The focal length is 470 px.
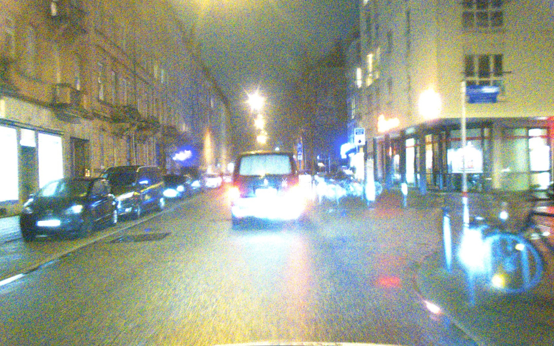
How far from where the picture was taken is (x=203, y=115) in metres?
68.2

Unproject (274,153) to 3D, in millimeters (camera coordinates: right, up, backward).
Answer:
(-183, 397, -11729)

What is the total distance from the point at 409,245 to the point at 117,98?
24.3 m

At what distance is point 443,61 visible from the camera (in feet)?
63.7

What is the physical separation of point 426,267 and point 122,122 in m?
23.7

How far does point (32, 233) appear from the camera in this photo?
36.2 ft

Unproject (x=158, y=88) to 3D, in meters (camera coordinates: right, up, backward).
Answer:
(-10.54, 6.72, -39.96)

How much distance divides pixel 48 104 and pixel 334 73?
174 ft

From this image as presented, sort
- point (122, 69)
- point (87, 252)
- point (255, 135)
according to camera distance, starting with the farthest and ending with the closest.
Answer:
point (122, 69), point (255, 135), point (87, 252)

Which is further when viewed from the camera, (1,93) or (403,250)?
(1,93)

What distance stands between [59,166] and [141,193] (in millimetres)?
6741

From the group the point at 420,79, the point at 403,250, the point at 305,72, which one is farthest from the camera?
the point at 305,72

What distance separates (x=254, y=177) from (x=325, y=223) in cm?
262

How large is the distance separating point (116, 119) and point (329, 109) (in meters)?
44.6

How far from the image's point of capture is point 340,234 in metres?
10.7

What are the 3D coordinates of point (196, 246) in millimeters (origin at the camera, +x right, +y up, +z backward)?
(-1751, -1492, -9561)

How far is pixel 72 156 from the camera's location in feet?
73.9

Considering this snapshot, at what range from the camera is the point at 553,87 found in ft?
64.0

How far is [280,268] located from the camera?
733 cm

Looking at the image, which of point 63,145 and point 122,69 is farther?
point 122,69

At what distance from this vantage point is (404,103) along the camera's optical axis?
24382 mm

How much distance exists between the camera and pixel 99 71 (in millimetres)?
25517

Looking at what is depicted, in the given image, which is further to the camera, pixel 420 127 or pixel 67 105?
pixel 420 127
